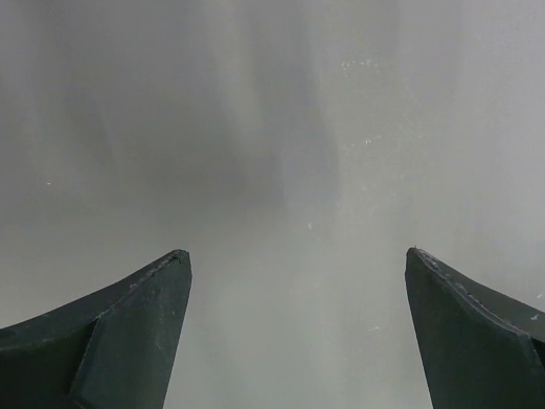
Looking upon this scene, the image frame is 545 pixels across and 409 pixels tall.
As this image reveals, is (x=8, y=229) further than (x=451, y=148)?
No

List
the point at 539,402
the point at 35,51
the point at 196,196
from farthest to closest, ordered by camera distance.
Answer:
1. the point at 196,196
2. the point at 35,51
3. the point at 539,402

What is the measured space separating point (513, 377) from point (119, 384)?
82 millimetres

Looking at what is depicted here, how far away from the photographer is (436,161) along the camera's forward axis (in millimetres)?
206

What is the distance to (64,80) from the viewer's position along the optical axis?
15.4 cm

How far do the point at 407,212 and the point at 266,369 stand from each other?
0.115m

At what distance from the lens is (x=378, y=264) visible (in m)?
0.219

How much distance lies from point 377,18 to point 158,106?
0.327 feet

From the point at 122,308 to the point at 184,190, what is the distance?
89 millimetres

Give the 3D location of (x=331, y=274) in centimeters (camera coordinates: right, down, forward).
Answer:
(3.1, 3.7, 21.4)

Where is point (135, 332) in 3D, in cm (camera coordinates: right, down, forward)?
(-3.4, 3.1, 10.2)

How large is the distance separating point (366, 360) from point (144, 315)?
0.174 metres

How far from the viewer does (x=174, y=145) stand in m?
0.172

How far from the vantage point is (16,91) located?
0.498 feet

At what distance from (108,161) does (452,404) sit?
0.147m

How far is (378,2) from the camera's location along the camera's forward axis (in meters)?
0.171

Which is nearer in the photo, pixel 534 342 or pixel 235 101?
pixel 534 342

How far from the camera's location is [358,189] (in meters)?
0.200

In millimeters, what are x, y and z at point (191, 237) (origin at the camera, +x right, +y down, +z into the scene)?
(-36, 15, 187)

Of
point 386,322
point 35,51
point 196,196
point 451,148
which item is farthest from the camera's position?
point 386,322

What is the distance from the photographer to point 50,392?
6.9cm

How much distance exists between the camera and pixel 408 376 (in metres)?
0.256

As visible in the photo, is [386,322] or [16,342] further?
[386,322]
